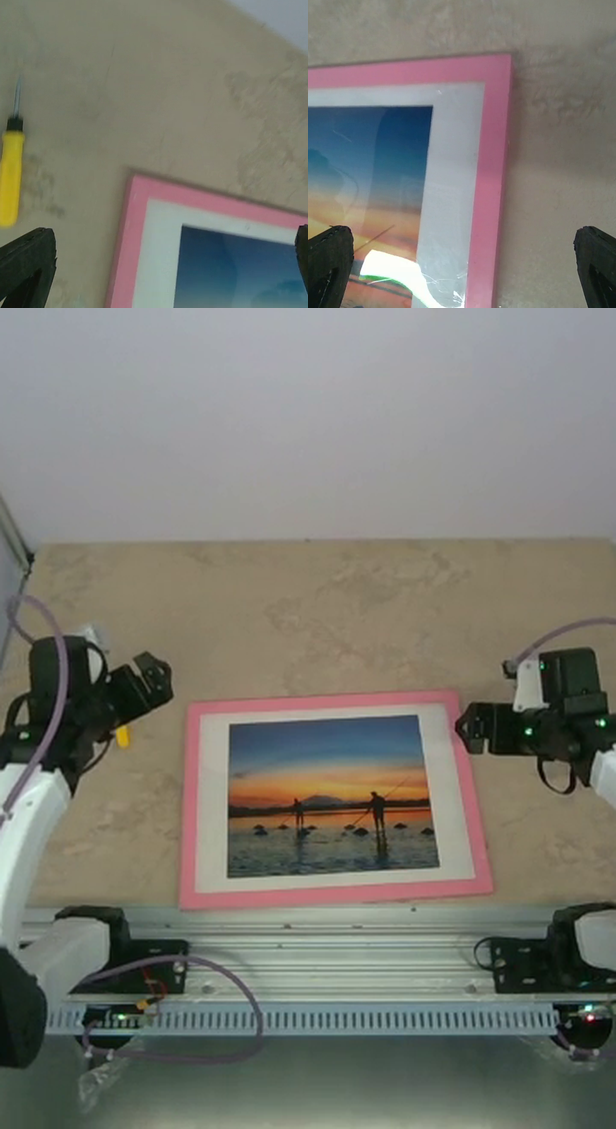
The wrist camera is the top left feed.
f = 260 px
Input: How far are you from the yellow-handled screwdriver @ (9, 172)? Measure from the fingertips. Reply in plain English.
Output: roughly 19.5 cm
